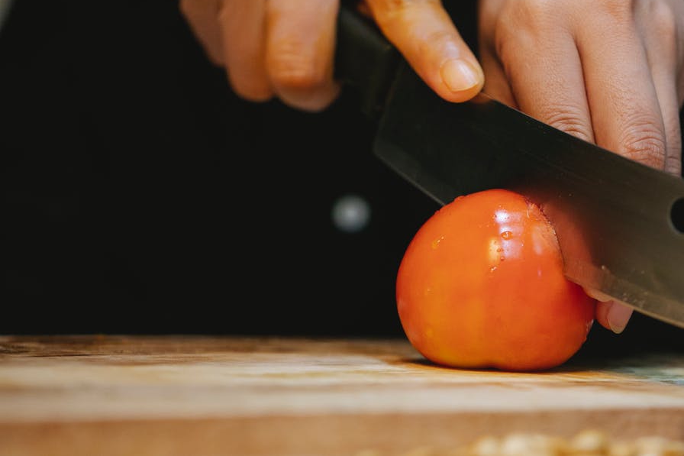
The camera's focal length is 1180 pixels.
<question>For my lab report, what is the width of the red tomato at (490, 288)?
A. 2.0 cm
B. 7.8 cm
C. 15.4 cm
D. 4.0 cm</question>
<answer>B</answer>
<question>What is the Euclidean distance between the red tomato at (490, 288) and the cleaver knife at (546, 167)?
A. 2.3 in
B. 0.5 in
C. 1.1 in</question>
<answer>A</answer>
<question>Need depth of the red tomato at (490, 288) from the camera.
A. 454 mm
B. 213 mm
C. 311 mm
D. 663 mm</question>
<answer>A</answer>
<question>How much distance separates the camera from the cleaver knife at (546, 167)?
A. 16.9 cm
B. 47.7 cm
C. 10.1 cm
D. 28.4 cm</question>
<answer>B</answer>
